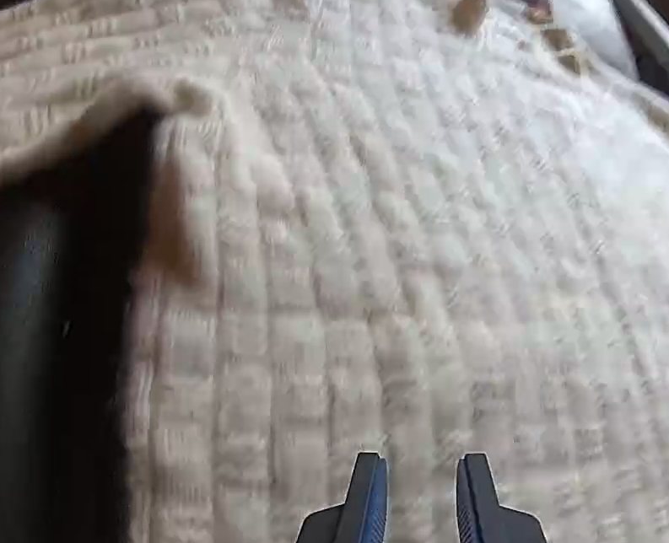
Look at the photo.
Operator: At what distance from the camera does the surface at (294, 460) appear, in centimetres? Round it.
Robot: About 14 centimetres.
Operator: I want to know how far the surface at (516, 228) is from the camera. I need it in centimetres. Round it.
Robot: About 23 centimetres.
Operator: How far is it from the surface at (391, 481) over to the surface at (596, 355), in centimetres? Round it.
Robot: About 11 centimetres.
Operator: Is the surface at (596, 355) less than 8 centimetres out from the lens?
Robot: No.
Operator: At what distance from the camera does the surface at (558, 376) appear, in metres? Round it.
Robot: About 0.19 metres.
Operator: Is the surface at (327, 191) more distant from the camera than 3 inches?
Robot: Yes.
